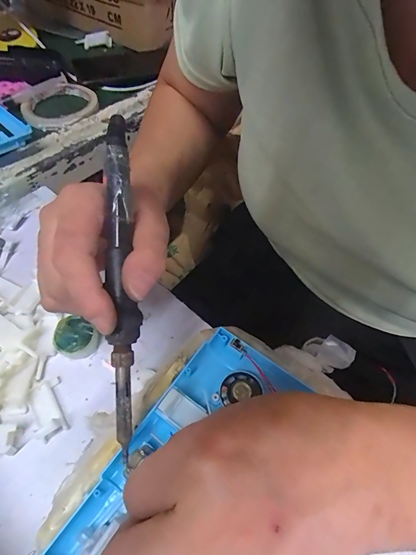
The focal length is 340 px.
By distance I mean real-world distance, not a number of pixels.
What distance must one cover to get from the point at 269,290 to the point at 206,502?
0.286 meters

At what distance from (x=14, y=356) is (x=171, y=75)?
1.042 ft

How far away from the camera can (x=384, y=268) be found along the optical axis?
8.83 inches

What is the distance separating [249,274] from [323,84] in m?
0.225

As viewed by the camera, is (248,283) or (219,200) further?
(219,200)

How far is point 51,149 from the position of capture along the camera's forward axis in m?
0.392

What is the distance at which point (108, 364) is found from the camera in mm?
272

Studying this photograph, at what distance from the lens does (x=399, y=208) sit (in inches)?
7.66

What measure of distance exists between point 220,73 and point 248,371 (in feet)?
0.785

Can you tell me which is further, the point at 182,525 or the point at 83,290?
the point at 83,290

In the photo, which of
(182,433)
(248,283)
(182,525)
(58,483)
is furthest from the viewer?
(248,283)

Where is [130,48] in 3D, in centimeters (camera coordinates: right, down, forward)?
(-12.9, -38.3, 56.2)

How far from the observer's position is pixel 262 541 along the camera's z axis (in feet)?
0.375

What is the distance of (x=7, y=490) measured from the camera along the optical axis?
223 mm

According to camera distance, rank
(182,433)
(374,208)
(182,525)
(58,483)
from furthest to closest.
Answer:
1. (58,483)
2. (374,208)
3. (182,433)
4. (182,525)

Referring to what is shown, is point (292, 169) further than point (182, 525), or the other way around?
point (292, 169)

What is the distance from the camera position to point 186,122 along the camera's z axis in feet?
1.160

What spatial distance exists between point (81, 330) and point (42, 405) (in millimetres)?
60

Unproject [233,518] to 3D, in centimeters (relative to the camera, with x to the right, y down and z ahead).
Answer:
(0.8, 8.1, 11.4)

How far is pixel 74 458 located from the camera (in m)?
0.235

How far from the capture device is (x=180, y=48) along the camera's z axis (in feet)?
0.967

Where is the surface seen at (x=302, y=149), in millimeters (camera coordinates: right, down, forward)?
(58, -79, 208)

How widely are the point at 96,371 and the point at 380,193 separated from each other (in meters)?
0.238
